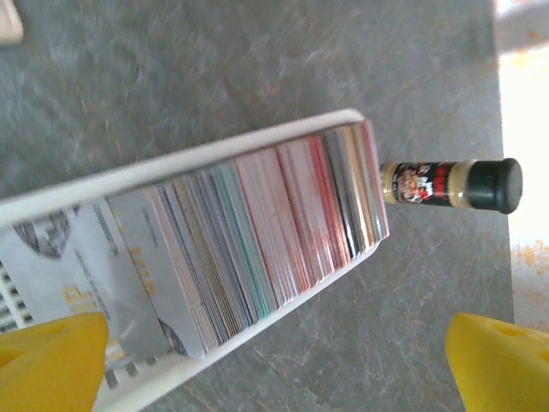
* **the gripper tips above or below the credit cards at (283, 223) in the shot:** below
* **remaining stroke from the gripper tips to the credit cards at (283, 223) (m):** 0.090
